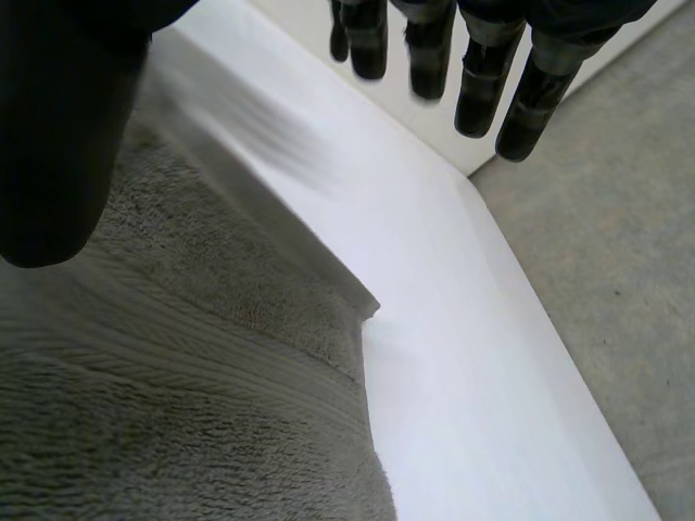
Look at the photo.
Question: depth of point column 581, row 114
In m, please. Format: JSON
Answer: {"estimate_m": 0.740}

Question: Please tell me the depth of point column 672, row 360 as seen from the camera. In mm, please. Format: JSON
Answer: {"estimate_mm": 527}

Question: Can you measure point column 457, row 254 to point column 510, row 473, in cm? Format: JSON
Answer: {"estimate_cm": 26.5}

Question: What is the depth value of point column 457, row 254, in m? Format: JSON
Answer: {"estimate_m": 0.520}

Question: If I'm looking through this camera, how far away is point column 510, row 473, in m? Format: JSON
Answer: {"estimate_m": 0.310}

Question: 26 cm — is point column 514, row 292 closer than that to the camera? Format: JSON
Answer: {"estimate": false}

